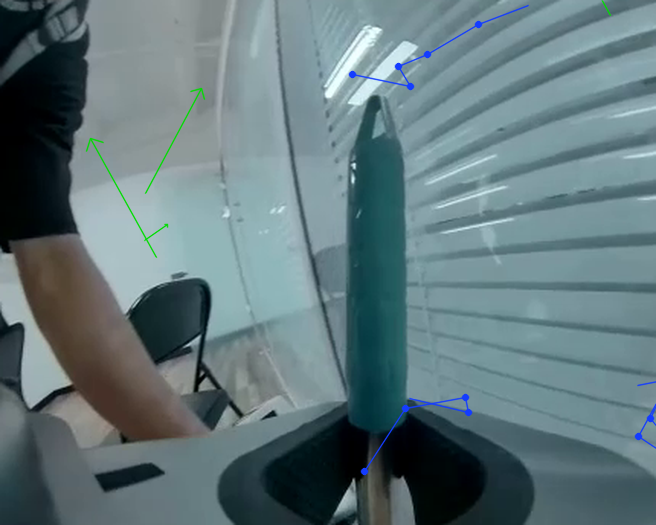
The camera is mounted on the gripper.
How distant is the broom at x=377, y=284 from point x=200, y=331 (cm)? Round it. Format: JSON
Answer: {"answer_cm": 82}
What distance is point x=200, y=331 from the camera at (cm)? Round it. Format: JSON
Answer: {"answer_cm": 73}
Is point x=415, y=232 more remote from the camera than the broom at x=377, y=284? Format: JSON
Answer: {"answer": true}
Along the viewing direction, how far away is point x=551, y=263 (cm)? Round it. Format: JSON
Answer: {"answer_cm": 8}
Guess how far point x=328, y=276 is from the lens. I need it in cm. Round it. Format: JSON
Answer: {"answer_cm": 32}
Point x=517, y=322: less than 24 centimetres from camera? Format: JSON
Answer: {"answer": true}
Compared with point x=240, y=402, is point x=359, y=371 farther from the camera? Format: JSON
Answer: {"answer": false}
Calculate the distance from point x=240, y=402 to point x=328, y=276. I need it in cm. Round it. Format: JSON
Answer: {"answer_cm": 150}
